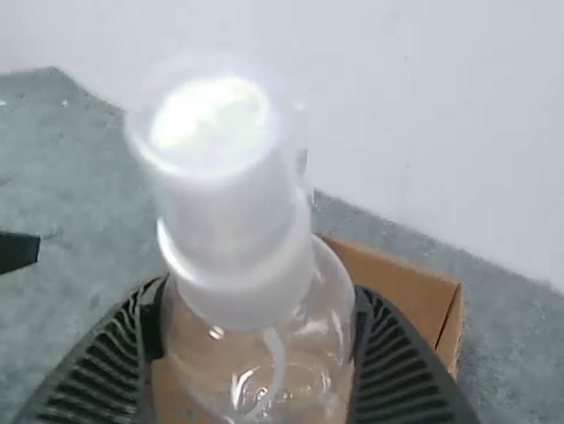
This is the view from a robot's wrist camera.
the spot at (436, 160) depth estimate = 51.5 centimetres
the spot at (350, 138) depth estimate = 55.5 centimetres
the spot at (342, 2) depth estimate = 49.4 centimetres
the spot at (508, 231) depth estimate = 50.7 centimetres
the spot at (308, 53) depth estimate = 53.4 centimetres
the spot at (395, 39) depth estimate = 48.0 centimetres
